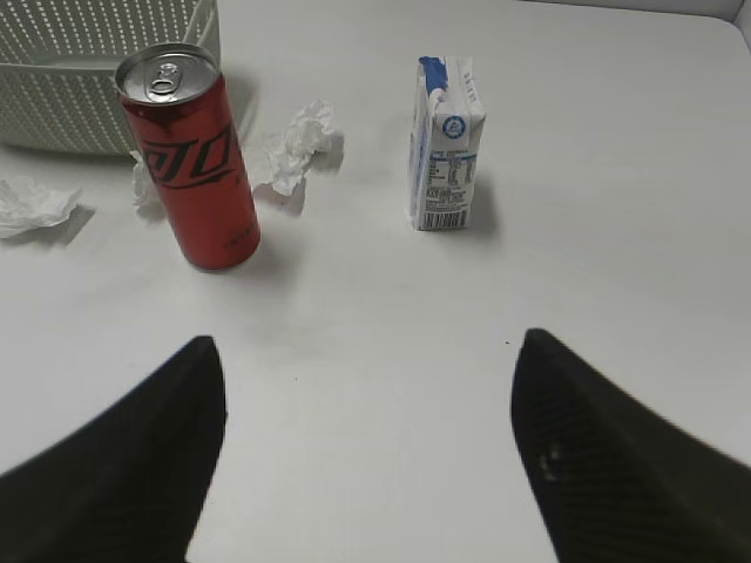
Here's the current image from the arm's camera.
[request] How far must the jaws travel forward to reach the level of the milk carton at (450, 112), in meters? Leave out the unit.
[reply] 0.248
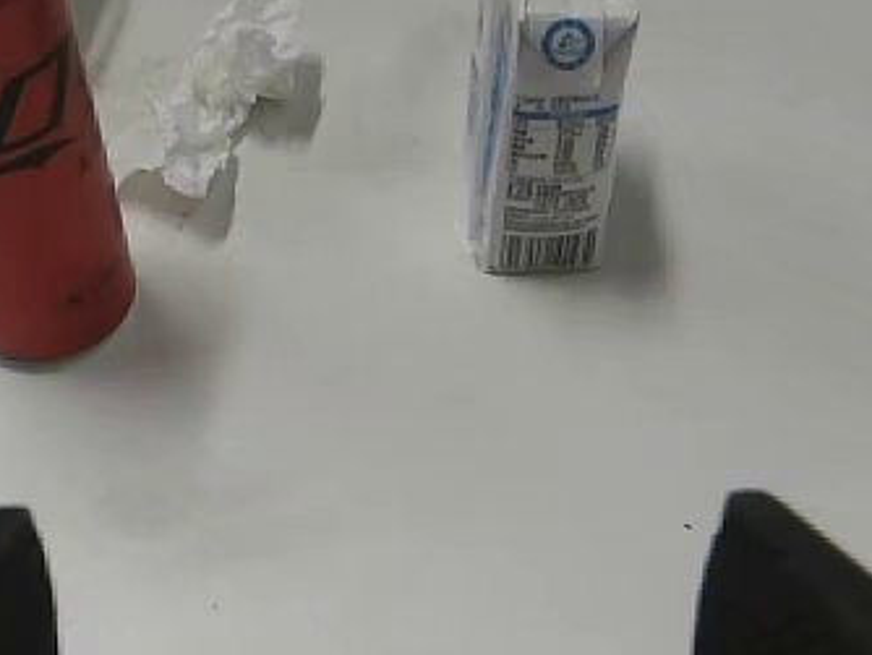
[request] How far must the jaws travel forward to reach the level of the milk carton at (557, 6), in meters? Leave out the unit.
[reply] 0.248
